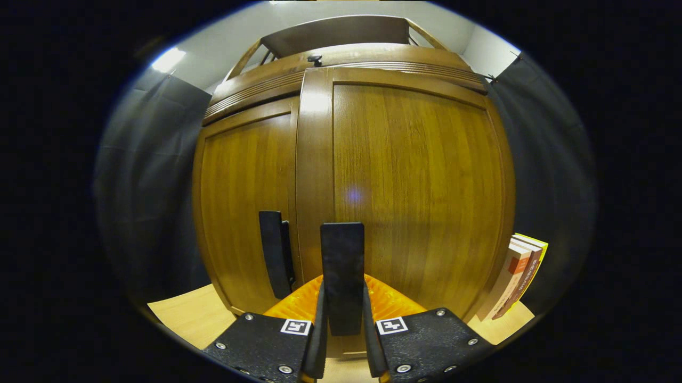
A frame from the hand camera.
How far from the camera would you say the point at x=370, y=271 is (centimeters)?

Depth: 15.7 centimeters.

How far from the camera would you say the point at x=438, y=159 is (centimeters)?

Depth: 15.0 centimeters.

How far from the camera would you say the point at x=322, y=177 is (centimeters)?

Depth: 15.3 centimeters.

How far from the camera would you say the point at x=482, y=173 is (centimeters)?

Depth: 14.4 centimeters.

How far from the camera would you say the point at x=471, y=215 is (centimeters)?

Depth: 14.8 centimeters.

